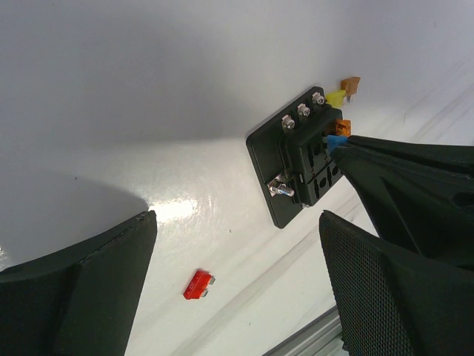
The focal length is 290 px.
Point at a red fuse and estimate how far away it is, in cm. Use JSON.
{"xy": [196, 289], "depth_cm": 18.8}
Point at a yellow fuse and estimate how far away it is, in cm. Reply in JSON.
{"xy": [335, 98], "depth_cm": 20.6}
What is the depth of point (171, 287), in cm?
17.8
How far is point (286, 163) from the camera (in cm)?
19.1
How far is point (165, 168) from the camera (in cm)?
14.6
